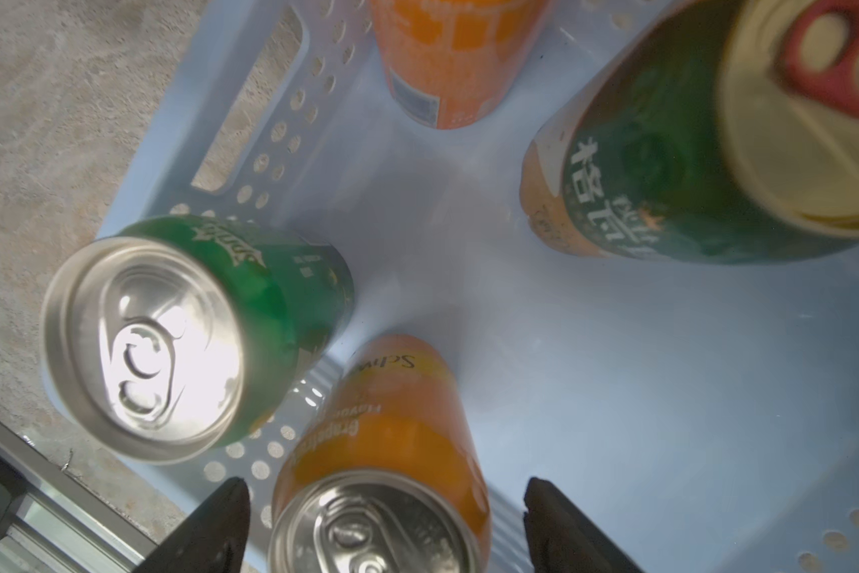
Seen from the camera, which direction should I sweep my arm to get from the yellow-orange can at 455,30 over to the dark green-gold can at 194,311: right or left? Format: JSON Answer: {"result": "left"}
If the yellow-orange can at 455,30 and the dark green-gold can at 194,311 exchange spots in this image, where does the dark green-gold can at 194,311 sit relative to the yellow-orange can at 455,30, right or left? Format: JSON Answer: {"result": "right"}
